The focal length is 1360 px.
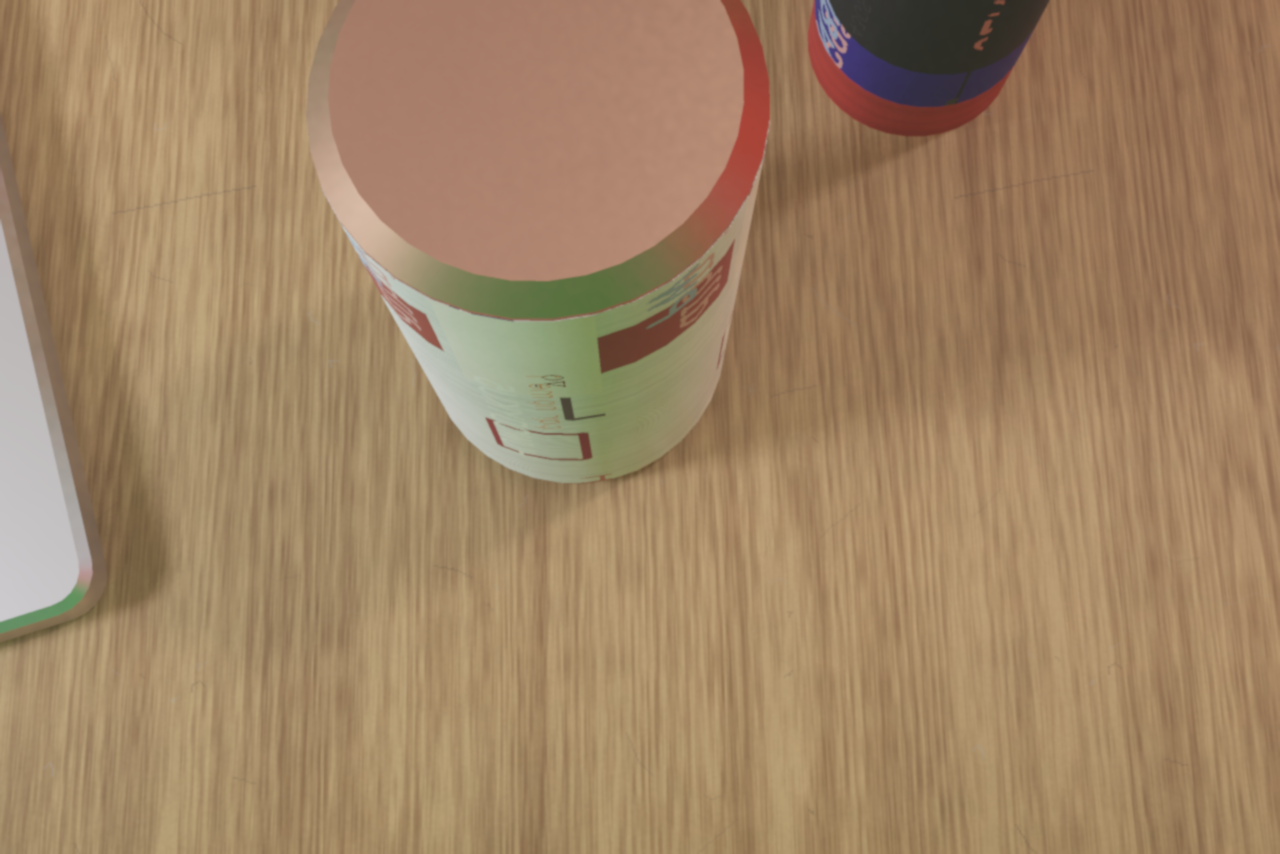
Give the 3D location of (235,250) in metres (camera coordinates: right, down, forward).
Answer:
(-0.093, -0.041, 0.313)

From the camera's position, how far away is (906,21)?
0.899ft

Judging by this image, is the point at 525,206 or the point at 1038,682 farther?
the point at 1038,682

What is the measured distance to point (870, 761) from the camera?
0.29 m

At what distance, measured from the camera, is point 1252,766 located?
0.28 m

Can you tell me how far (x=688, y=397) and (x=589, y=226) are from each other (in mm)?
84

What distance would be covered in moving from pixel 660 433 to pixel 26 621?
0.14 meters

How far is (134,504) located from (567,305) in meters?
0.16

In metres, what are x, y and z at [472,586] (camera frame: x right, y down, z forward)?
(-0.036, 0.035, 0.295)

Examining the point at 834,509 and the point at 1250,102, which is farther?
the point at 1250,102

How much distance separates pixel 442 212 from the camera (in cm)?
18.4

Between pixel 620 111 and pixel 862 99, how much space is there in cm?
13.7

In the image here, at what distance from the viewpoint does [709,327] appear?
9.05 inches

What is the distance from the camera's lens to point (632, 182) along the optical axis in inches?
7.30

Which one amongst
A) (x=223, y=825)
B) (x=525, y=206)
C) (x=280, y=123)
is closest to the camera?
(x=525, y=206)

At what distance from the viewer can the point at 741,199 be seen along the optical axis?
0.19 metres

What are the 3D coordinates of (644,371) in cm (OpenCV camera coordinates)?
(0.1, -0.9, 22.3)

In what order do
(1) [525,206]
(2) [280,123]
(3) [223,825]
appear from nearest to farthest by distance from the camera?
1. (1) [525,206]
2. (3) [223,825]
3. (2) [280,123]

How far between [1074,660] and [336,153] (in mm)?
191

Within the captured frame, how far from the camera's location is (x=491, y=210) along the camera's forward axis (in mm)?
185

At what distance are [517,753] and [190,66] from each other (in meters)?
0.18

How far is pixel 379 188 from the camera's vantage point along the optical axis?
0.18 metres

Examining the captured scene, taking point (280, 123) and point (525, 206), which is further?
point (280, 123)
